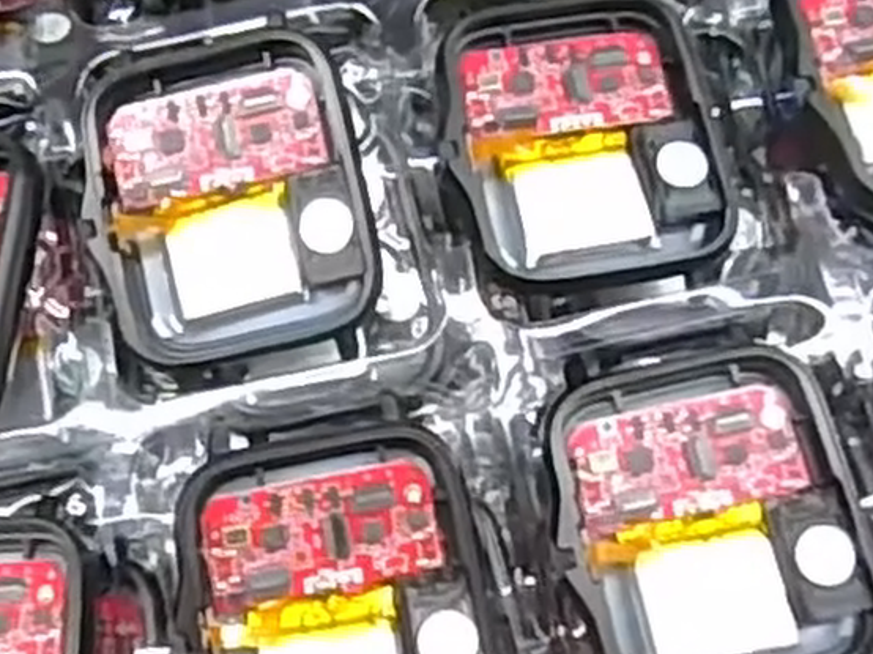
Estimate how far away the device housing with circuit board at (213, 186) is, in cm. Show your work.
Edges: (190, 47), (257, 357)
True size ≈ 4.4 cm
Size in pixels = √((257 - 190)² + (357 - 47)²) = 317 px
Focal length ≈ 1190 px
Depth = focal length × true size / size in pixels = 1190 × 4.4 / 317 = 16.5 cm
